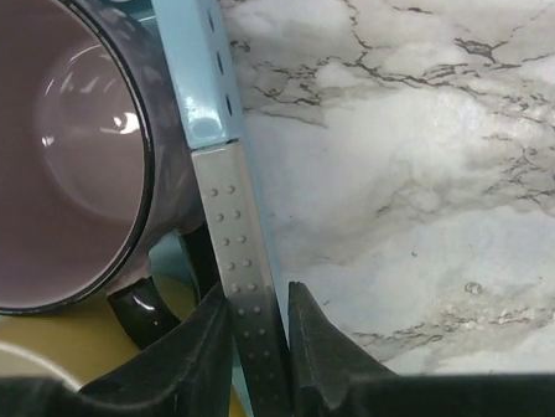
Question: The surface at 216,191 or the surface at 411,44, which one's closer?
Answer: The surface at 216,191

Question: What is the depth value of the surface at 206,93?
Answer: About 4.8 inches

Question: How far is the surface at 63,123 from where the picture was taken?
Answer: About 7.7 inches

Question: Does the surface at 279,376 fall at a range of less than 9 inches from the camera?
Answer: Yes

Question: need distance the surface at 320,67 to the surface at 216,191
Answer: About 3.5 inches

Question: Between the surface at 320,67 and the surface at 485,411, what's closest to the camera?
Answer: The surface at 485,411

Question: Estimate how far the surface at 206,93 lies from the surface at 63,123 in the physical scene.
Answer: About 3.9 inches

